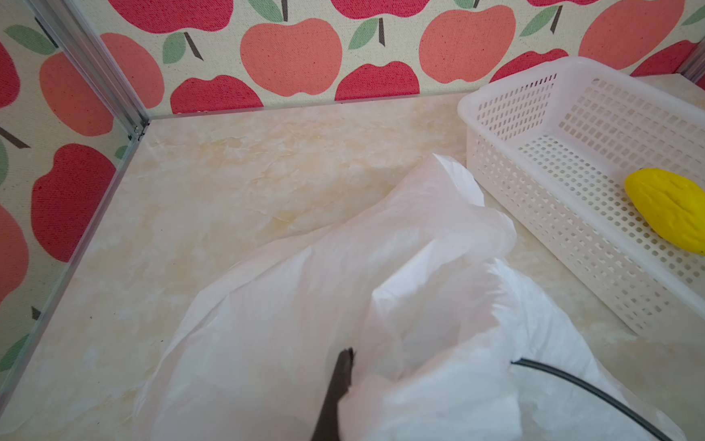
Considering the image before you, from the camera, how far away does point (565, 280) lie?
1.100 ft

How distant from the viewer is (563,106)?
0.426 metres

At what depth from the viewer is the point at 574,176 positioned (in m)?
0.417

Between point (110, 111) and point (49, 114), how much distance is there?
0.124m

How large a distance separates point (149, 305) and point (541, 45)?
0.791 meters

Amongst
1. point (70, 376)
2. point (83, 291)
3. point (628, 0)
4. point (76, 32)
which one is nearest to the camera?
point (70, 376)

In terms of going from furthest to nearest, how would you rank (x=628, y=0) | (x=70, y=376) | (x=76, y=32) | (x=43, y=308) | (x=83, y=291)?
(x=628, y=0)
(x=76, y=32)
(x=43, y=308)
(x=83, y=291)
(x=70, y=376)

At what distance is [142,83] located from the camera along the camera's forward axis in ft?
1.677

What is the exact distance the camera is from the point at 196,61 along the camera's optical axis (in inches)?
19.37

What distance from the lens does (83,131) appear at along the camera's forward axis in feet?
1.485

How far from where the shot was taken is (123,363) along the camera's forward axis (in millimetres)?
297

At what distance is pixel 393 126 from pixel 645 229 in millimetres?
387

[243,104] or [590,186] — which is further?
[243,104]

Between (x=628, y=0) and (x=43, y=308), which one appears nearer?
(x=43, y=308)

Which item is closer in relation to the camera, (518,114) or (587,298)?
(587,298)

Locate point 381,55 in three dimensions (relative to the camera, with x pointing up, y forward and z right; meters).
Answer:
(0.303, 0.520, 0.057)

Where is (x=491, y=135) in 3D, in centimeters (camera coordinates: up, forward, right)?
(9.7, 32.5, 16.8)

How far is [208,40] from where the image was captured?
0.468m

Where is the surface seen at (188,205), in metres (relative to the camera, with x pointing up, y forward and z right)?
(0.022, 0.412, -0.249)

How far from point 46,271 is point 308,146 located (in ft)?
1.341

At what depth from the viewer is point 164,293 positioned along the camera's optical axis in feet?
1.110

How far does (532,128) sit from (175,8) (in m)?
0.623

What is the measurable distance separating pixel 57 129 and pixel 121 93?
0.437ft
